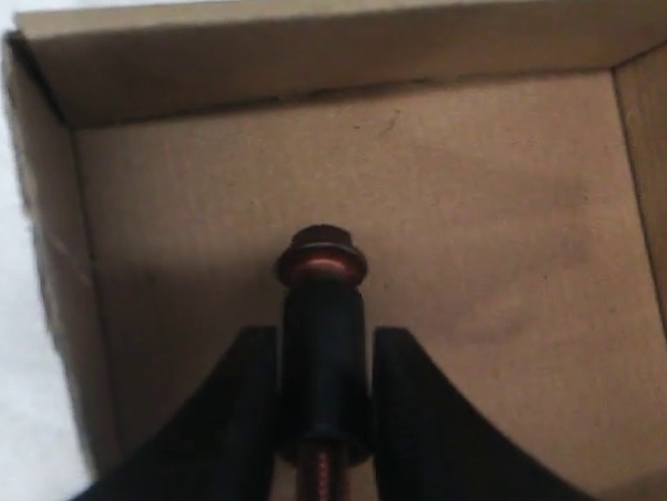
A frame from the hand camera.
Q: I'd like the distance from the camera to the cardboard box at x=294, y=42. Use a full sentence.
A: From the viewpoint of this photo, the cardboard box at x=294, y=42 is 13.3 cm away.
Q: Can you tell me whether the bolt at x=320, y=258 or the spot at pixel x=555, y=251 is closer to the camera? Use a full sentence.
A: Looking at the bolt at x=320, y=258 and the spot at pixel x=555, y=251, what sits nearer the lens is the bolt at x=320, y=258.
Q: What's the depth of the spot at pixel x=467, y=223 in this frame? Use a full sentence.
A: The camera sees the spot at pixel x=467, y=223 at a depth of 18.2 cm.
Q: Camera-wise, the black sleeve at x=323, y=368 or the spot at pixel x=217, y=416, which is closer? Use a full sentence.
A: Of the black sleeve at x=323, y=368 and the spot at pixel x=217, y=416, nearest the camera position is the spot at pixel x=217, y=416.
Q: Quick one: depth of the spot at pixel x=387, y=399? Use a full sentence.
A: The camera depth at the spot at pixel x=387, y=399 is 10.1 cm.
